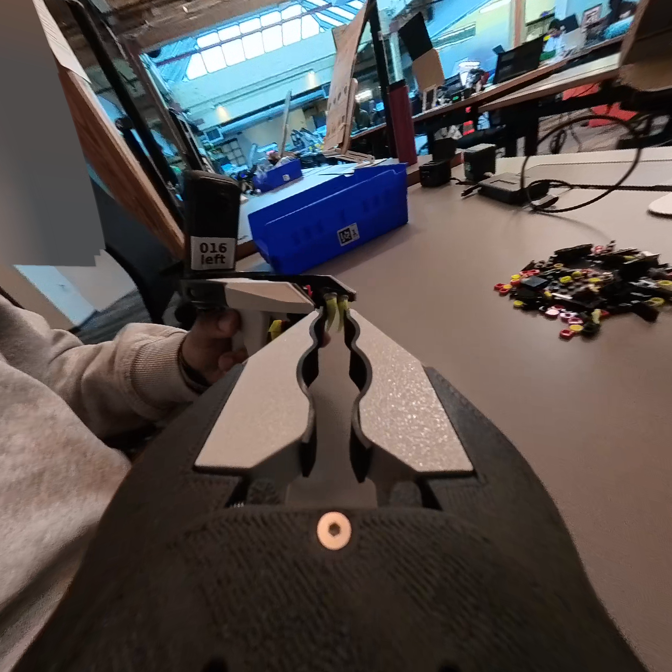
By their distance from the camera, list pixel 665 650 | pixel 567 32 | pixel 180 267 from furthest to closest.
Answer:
pixel 567 32
pixel 180 267
pixel 665 650

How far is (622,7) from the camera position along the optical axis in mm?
3972

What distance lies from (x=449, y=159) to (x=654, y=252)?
0.537 m

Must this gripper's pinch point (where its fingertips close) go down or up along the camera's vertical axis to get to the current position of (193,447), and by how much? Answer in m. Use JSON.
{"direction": "down", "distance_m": 0.041}

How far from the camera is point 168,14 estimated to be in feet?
13.990

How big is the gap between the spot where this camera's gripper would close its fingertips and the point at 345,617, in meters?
0.125

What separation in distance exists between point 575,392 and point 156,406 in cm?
36.0

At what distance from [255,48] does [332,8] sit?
148.4cm

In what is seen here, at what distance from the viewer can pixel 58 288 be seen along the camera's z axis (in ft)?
10.936

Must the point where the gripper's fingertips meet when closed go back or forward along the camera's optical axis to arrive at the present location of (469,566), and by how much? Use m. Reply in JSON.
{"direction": "back", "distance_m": 0.107}

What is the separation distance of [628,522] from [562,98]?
8.538 ft

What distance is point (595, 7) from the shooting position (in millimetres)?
4242

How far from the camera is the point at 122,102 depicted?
1.893 ft

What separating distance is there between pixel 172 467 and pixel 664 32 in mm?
491

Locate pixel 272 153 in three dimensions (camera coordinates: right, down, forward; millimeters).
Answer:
(-505, -1453, 2241)

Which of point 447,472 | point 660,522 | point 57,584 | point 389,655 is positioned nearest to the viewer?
point 389,655

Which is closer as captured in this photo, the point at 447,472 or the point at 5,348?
the point at 447,472

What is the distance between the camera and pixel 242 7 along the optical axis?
4465 millimetres

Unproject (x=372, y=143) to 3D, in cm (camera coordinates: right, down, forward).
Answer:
(53.1, -279.5, 409.7)

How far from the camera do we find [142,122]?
1.968 feet

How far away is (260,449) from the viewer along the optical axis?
68mm

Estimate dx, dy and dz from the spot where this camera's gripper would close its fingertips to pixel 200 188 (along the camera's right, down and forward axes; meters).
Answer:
(-0.109, -0.104, 0.074)

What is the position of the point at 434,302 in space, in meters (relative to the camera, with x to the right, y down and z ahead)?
(0.111, -0.037, 0.316)

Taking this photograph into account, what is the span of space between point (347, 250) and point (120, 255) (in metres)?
0.838

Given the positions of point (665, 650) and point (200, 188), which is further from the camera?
point (200, 188)

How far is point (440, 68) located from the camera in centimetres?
215.4

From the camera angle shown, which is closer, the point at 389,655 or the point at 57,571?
the point at 389,655
